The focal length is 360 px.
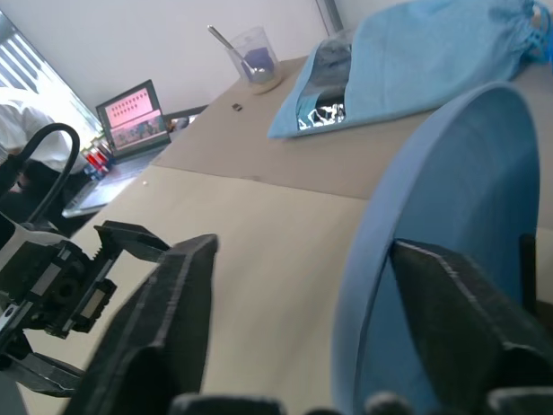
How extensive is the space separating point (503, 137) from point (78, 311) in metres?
0.26

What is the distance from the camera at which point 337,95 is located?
49.3 cm

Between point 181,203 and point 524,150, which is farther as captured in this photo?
point 181,203

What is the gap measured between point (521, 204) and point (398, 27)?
421 mm

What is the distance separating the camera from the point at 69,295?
0.719ft

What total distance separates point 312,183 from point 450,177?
288 millimetres

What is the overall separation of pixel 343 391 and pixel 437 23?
0.50 m

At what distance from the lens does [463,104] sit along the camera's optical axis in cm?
13.6

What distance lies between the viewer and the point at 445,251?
0.08 m

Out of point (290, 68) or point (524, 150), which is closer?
point (524, 150)

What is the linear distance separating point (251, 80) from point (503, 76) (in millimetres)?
474

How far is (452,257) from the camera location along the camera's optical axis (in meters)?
0.08

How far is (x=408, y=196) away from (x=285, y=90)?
0.65 m

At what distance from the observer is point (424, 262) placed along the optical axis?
0.271ft

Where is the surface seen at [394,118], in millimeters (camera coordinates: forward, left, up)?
(447, -149, 113)

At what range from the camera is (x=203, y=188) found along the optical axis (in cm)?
56.5

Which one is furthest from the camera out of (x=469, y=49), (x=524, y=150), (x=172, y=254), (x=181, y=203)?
(x=181, y=203)

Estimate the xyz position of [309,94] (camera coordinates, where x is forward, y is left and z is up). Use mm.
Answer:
(526, -49, 168)

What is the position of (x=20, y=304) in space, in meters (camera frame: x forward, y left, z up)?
(0.198, 0.146, -0.055)

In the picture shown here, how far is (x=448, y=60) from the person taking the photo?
1.371 ft

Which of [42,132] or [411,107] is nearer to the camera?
[42,132]

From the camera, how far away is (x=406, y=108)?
0.43m

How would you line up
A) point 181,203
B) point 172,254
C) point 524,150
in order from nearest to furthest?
1. point 172,254
2. point 524,150
3. point 181,203
